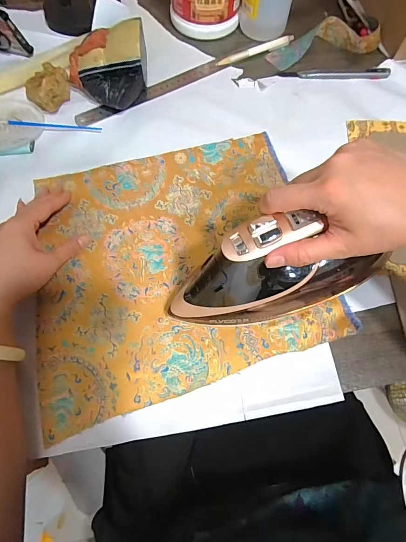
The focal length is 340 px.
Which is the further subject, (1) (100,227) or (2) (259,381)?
(1) (100,227)

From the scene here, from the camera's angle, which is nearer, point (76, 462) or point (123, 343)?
point (123, 343)

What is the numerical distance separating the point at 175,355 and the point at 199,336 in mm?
34

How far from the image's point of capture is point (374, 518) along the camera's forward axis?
1.006 feet

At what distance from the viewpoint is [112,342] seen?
37.0cm

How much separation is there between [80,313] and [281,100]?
417mm

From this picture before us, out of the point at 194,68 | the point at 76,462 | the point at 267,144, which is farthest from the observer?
the point at 76,462

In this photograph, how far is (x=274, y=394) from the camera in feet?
1.150

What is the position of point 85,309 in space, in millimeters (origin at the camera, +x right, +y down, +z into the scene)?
(-133, 43, 384)

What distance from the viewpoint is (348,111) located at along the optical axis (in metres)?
0.497

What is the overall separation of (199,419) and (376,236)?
237mm

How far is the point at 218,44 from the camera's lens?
574 mm

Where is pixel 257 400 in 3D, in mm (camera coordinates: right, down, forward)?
(56, 133, 349)

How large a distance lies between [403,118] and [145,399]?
0.521m

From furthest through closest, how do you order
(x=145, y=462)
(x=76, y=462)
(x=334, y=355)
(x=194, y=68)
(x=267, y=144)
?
(x=76, y=462)
(x=194, y=68)
(x=267, y=144)
(x=145, y=462)
(x=334, y=355)

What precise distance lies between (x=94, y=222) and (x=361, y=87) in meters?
0.444

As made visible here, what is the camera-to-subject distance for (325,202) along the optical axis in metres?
0.249

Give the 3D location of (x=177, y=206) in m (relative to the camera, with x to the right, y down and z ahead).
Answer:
(-0.033, -0.083, 0.437)

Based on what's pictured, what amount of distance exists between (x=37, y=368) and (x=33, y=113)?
1.183 ft

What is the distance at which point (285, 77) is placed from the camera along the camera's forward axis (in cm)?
52.1

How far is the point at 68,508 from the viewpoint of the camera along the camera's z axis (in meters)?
0.880

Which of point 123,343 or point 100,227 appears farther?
point 100,227

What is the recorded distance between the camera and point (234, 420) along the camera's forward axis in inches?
13.48
